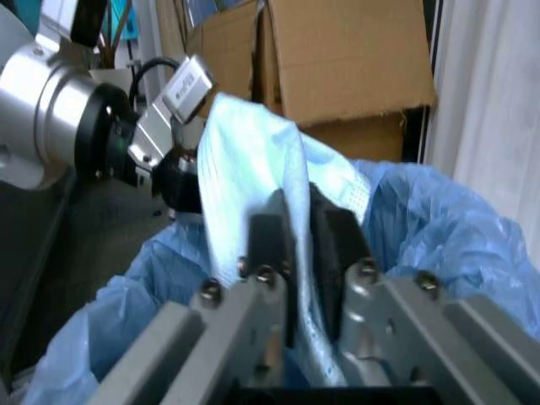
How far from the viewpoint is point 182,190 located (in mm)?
217

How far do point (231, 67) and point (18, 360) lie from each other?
600 millimetres

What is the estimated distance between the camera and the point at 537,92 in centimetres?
40.4

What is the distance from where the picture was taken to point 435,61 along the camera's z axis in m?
0.52

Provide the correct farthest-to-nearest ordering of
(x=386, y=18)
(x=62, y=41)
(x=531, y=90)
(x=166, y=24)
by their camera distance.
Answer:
(x=166, y=24)
(x=386, y=18)
(x=531, y=90)
(x=62, y=41)

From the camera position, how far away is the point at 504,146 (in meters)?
0.43

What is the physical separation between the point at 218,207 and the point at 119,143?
13.5 cm

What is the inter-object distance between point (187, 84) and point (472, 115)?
18.18 inches

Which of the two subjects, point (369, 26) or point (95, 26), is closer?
point (95, 26)

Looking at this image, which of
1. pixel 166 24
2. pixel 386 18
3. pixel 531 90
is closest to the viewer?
pixel 531 90

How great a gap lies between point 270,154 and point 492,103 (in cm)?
47.2

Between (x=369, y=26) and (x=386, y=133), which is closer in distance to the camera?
(x=369, y=26)

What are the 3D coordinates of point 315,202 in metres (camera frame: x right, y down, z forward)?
(0.021, -0.001, 0.123)

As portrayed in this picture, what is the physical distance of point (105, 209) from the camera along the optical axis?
1.11 metres

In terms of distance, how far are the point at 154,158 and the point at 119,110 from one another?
0.149 ft

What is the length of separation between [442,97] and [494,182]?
145mm

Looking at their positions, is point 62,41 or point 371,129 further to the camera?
point 371,129

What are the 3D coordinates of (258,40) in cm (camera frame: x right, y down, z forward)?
(-1.6, -20.8, 45.5)

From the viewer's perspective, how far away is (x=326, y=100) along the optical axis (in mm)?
450

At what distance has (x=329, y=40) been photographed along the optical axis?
1.496 ft

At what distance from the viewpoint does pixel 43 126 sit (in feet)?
0.69

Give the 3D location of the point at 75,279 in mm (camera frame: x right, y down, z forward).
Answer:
(-574, 164, 800)

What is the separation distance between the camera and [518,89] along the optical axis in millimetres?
413
